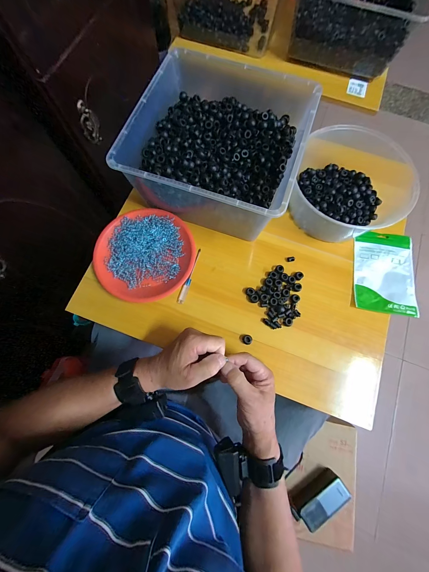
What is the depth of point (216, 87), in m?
0.393
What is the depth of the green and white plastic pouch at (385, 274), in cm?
47.5
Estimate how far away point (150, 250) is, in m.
0.457
